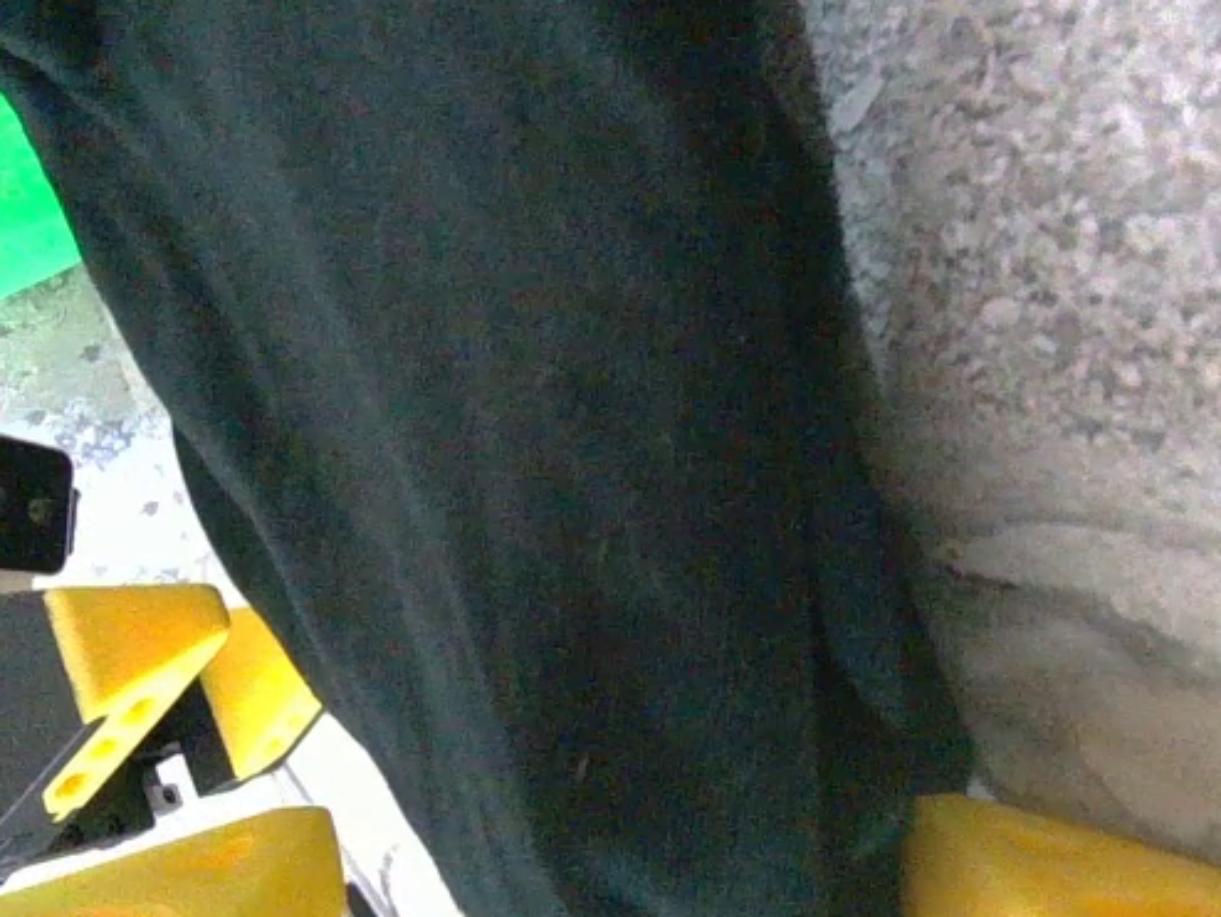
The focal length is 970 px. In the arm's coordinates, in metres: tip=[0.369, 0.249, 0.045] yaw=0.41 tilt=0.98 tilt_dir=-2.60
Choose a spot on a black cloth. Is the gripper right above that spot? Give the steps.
Black cloth: pixel (451, 218)
Spot straight below the gripper: (627, 842)
Offset right in the image ≈ -0.035 m
Offset up in the image ≈ 0.052 m
Image right, in the arm's axes = (cos(yaw), sin(yaw)) = (cos(0.41), sin(0.41)) = (0.917, 0.399)
Image up, in the arm's axes = (-sin(yaw), cos(yaw)) = (-0.399, 0.917)
Move = offset right · image right + offset up · image up = -0.035 · (0.917, 0.399) + 0.052 · (-0.399, 0.917) = (-0.053, 0.034) m
Target = tip + move = (0.369, 0.249) + (-0.053, 0.034) = (0.316, 0.283) m
Distance to move = √((-0.053)² + 0.034²) = 0.063 m
Lined up (within 0.02 m)? 0.063 ≥ 0.02, so no
